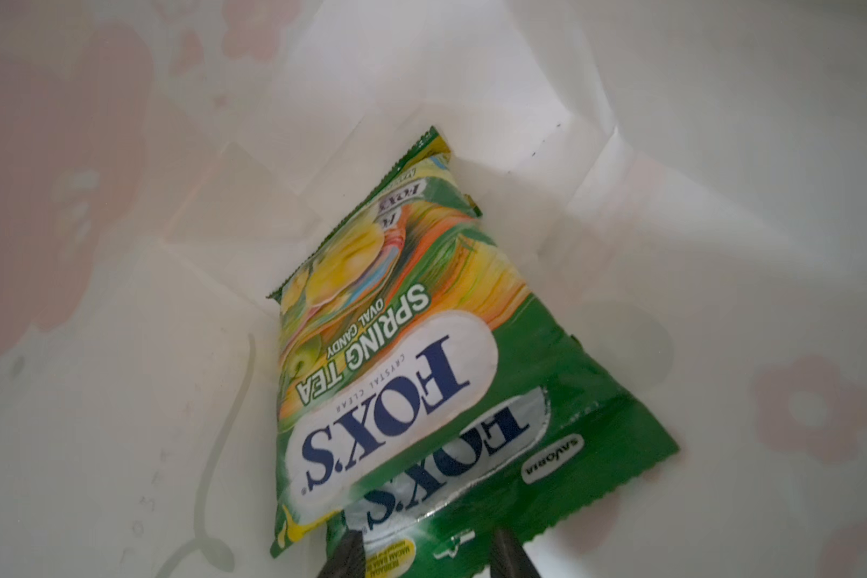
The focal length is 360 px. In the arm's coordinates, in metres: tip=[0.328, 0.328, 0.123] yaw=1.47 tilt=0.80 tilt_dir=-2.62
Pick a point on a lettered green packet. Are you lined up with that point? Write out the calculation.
Lettered green packet: pixel (456, 427)
Going straight down, the gripper lands at: (480, 510)
Offset right in the picture ~ -0.006 m
Offset up in the picture ~ 0.027 m
Picture right, in the arm's axes = (cos(yaw), sin(yaw)) = (cos(1.47), sin(1.47)) = (0.101, 0.995)
Picture up, in the arm's axes = (-sin(yaw), cos(yaw)) = (-0.995, 0.101)
Move = offset right * picture right + offset up * picture up = -0.006 * (0.101, 0.995) + 0.027 * (-0.995, 0.101) = (-0.027, -0.003) m
Target = tip + move = (0.328, 0.328) + (-0.027, -0.003) = (0.301, 0.325) m
Length of the move = sqrt((-0.027)**2 + (-0.003)**2) = 0.027 m
Lined up (within 0.02 m)? 0.027 >= 0.02, so no
